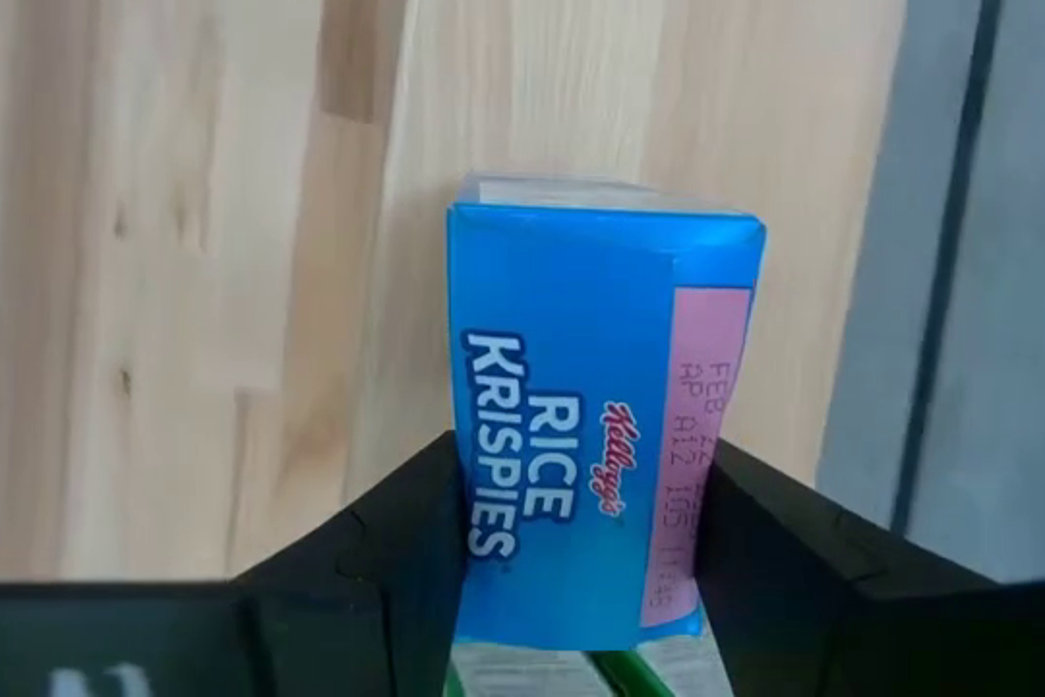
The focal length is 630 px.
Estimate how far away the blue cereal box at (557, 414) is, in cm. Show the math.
Physical span ≈ 3.9 cm
Edges: (453, 410), (720, 421)
Span in pixels = √((720 − 453)² + (421 − 410)²) = 267 px
Depth = focal length × physical span ÷ span in pixels = 630 × 3.9 ÷ 267 = 9.2 cm
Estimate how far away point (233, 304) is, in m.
0.322
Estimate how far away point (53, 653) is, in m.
0.036
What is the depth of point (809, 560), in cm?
6.4
